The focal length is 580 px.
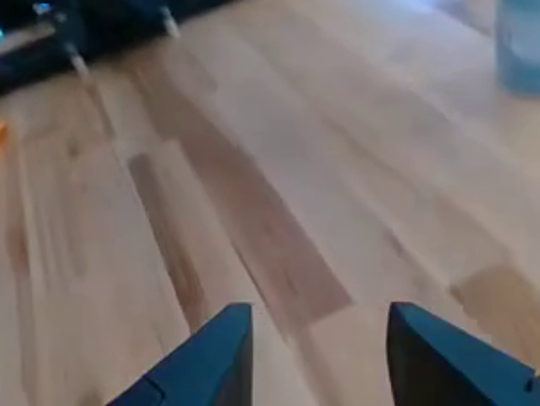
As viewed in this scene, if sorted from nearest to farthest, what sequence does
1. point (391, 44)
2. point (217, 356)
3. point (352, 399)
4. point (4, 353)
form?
point (217, 356)
point (352, 399)
point (4, 353)
point (391, 44)

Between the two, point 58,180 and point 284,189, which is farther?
point 58,180

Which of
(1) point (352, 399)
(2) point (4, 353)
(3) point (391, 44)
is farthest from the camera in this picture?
(3) point (391, 44)

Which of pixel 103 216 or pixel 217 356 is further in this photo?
pixel 103 216

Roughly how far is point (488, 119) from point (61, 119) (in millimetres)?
385

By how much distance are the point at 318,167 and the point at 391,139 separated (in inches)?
2.23

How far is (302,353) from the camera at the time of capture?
0.30 meters

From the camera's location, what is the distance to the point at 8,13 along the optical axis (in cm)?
101.2

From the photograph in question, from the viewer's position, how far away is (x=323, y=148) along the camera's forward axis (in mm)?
428

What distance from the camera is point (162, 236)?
398 mm

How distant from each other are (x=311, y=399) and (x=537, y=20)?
27.5cm

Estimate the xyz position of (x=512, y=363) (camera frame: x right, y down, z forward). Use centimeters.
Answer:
(3.3, 2.2, 7.8)

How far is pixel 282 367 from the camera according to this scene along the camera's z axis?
297 millimetres

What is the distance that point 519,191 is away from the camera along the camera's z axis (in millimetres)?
349

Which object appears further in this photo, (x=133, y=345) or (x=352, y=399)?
(x=133, y=345)

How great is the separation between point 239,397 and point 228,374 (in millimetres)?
11

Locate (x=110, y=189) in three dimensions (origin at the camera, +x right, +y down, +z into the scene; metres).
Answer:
(-0.123, -0.010, 0.454)

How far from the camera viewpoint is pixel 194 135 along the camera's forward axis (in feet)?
1.59

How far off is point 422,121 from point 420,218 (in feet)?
0.33

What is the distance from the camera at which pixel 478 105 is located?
1.386ft

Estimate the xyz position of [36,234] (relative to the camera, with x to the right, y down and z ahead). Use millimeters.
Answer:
(-173, 24, 433)

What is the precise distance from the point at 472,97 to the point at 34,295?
337 millimetres

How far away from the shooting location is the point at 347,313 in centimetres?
31.3
